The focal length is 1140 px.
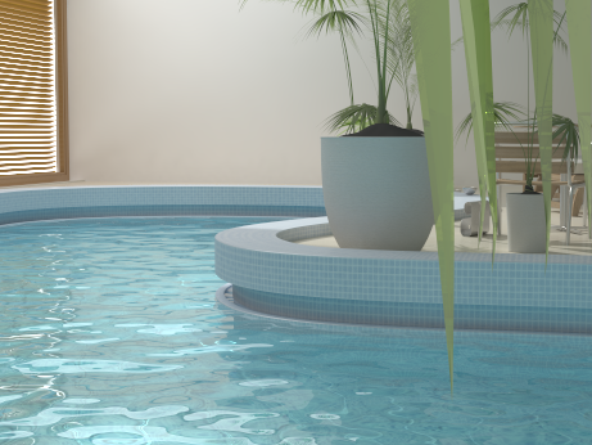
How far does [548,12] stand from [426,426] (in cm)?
346

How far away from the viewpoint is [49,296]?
6454 mm

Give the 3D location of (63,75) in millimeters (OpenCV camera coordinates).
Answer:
(-3158, -1997, 15461)

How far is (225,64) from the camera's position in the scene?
1499 centimetres

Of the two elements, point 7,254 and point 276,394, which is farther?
point 7,254

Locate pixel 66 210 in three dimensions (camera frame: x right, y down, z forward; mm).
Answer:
(-2472, -131, 12229)

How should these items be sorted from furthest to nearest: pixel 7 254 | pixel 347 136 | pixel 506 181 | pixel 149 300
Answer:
1. pixel 7 254
2. pixel 506 181
3. pixel 149 300
4. pixel 347 136

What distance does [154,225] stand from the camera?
37.3ft

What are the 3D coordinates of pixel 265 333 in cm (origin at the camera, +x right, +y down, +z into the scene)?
(-14, 51, 526)

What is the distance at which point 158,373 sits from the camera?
4391 mm

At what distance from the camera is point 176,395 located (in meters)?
4.03

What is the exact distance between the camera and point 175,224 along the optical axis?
11.5 m

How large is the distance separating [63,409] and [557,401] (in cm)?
169

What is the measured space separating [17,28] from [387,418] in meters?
12.1

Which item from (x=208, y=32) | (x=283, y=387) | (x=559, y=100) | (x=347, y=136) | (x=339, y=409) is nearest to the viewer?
(x=339, y=409)

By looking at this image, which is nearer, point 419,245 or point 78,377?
point 78,377

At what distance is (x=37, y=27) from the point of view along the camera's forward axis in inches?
601

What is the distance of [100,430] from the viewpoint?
11.7 ft

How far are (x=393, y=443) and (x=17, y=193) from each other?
8.77 m

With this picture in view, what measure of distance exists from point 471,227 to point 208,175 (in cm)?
818

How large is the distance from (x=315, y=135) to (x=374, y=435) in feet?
37.4

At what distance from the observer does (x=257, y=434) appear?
3510 mm

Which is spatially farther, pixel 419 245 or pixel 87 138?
pixel 87 138
